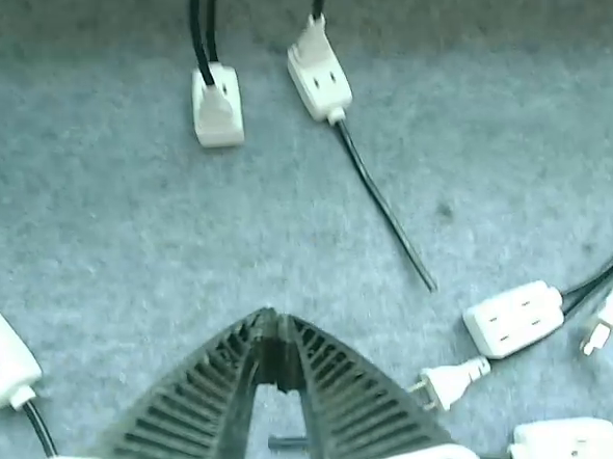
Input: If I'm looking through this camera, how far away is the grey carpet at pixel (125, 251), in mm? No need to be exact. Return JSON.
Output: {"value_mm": 283}
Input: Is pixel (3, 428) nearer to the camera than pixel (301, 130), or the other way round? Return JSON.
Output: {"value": "pixel (3, 428)"}
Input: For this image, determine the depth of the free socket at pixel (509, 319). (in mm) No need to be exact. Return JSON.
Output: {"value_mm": 262}
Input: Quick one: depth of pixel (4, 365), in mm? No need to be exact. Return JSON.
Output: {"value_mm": 248}
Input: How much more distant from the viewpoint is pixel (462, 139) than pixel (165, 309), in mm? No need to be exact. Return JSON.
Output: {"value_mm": 42}
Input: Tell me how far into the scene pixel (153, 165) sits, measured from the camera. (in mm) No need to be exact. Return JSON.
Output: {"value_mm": 301}
